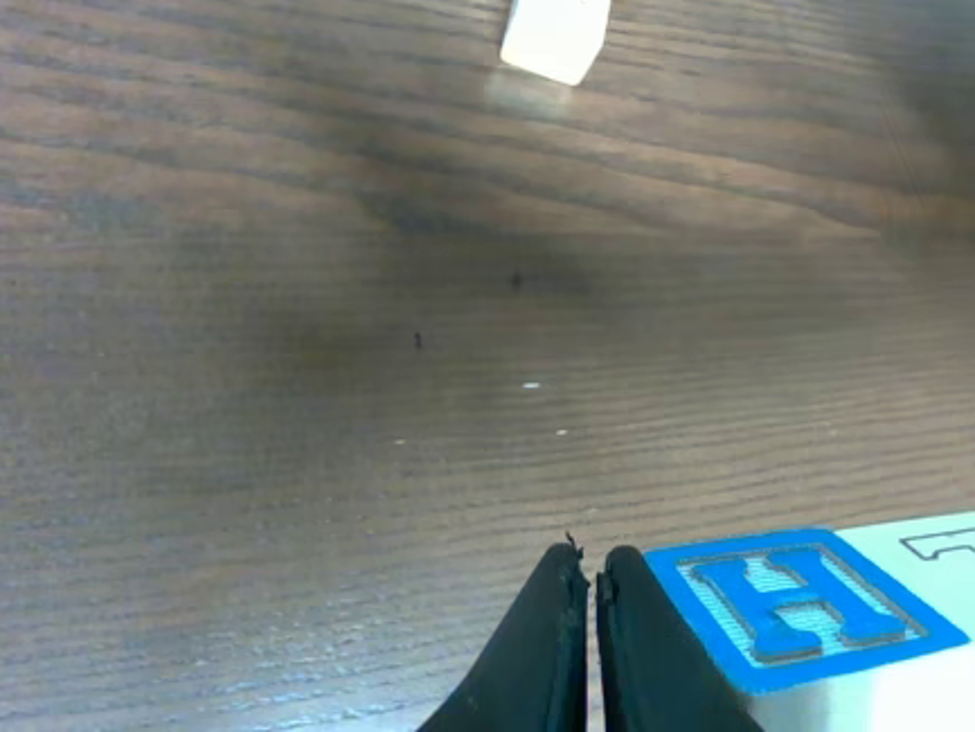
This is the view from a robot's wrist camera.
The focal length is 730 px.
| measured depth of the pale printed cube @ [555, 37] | 24.4cm. |
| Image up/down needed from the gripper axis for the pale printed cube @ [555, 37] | Up. |
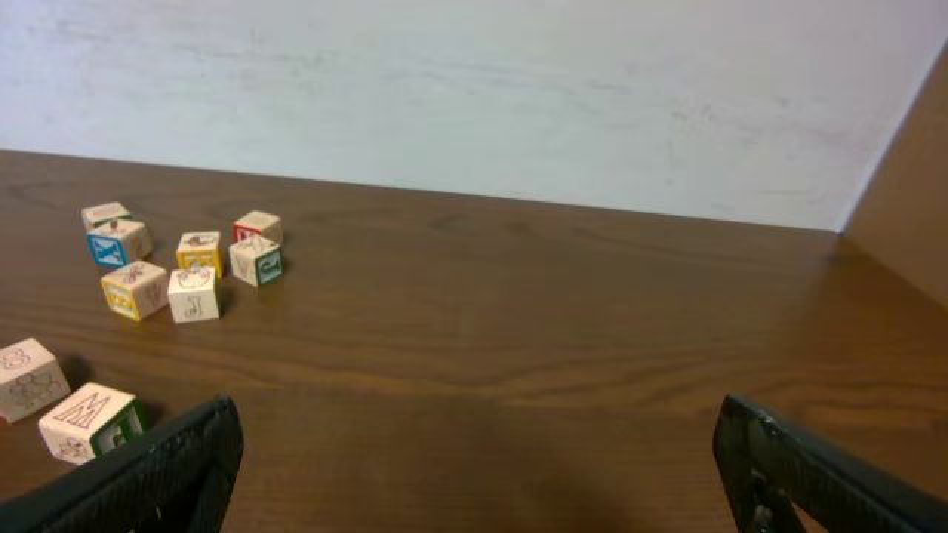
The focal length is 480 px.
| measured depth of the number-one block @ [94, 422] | 24.1cm. |
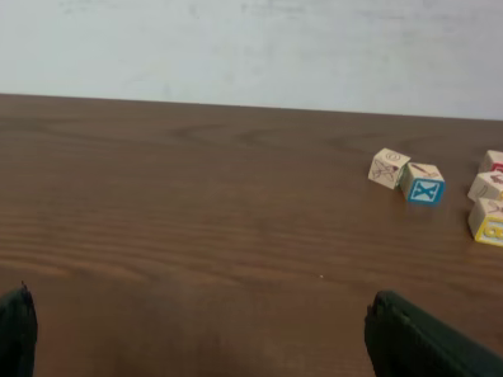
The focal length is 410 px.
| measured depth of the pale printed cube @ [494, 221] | 35.6cm. |
